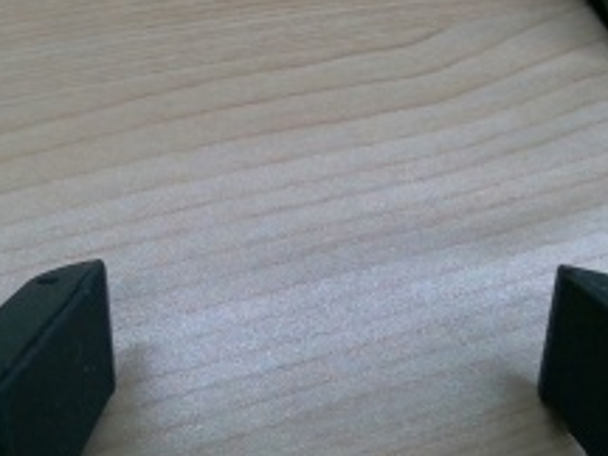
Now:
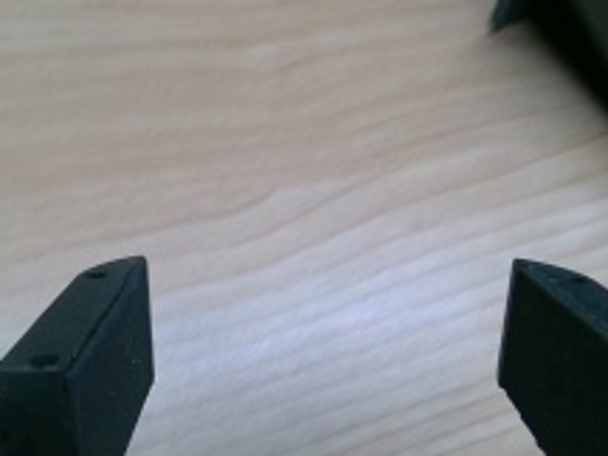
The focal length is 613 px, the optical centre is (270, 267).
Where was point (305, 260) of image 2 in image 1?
[492, 95]
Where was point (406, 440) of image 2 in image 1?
out of view
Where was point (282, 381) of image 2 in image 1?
[477, 218]
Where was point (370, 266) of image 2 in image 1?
[569, 102]
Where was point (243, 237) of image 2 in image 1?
[419, 72]
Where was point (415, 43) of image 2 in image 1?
out of view
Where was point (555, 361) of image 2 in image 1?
on the gripper
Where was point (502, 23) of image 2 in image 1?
out of view
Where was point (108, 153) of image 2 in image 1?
out of view
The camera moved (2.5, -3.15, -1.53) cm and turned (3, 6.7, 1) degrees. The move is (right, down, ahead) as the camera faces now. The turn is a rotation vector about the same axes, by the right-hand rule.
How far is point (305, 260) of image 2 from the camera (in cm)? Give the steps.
In image 1: (492, 95)
Lens distortion: small
With the camera's turn undone = (492, 95) rotated by (-3, -6.7, -1) degrees = (409, 131)
Disparity in y = 131 − 260 = -129 px
Pixels from centre = 131 − 267 = -136 px
Depth = (focal length × move down − pixels from centre × move ahead) / disparity = (613 × (-3.15) − (-136) × (-1.53)) / (-129) = (-1930.95 − 208.08) / (-129) = -2139.03 / (-129) = 16.6 cm
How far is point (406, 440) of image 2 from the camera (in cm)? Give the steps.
In image 1: out of view, so can't triangulate
Depth by eye ≈ 14.2 cm
